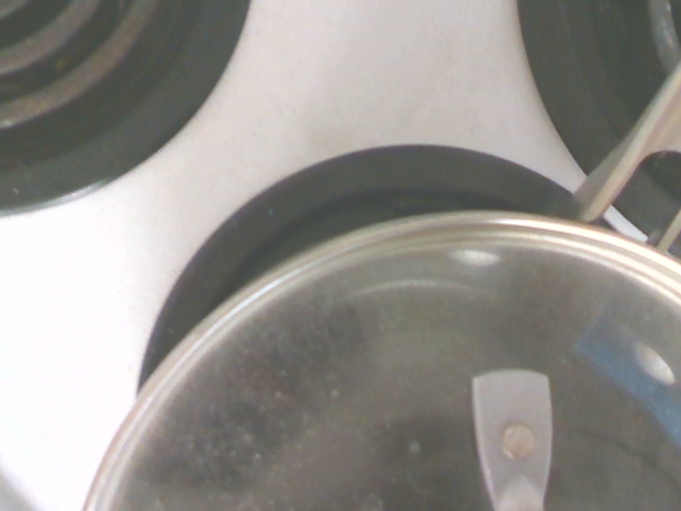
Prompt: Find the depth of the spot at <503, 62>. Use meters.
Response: 0.293

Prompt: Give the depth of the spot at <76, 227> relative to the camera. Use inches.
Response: 11.0

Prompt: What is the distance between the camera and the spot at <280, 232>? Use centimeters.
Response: 27.4

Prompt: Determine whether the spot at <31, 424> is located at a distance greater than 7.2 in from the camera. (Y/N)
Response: Y.

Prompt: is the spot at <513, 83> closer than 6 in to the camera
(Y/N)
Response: N.

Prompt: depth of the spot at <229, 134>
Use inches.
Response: 11.2

